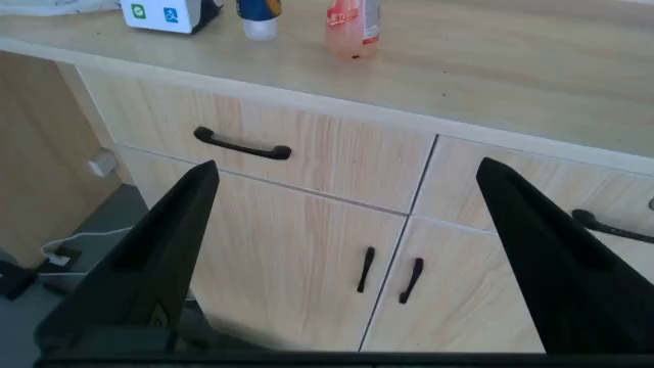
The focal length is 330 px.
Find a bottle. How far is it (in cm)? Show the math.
Location: (353, 14)
Endpoints: (326, 29), (379, 29)
Size in the image = 379 − 326 = 53 px
Actual size ≈ 6.1 cm
Depth = focal length × actual size / size in the image = 330 × 6.1 / 53 = 38.0 cm
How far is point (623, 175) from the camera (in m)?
0.314
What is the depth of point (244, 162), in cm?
44.2
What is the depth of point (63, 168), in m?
1.226
